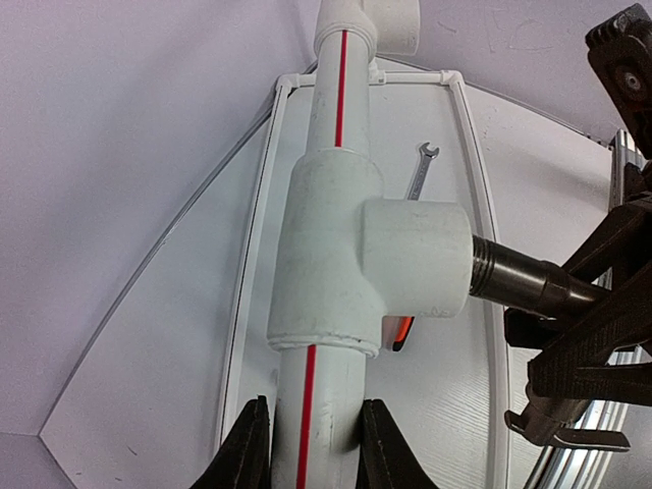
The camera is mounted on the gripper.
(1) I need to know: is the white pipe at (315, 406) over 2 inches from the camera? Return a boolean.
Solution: True
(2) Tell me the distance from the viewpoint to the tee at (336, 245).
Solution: 3.7 inches
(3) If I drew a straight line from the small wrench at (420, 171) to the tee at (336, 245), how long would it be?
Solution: 20.8 inches
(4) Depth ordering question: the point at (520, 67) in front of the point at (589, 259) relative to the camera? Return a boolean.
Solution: False
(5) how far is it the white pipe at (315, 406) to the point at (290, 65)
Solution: 31.6 inches
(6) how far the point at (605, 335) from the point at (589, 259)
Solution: 1.7 inches
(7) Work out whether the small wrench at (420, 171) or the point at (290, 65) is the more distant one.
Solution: The point at (290, 65)
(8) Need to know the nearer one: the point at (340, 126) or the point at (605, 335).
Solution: The point at (605, 335)
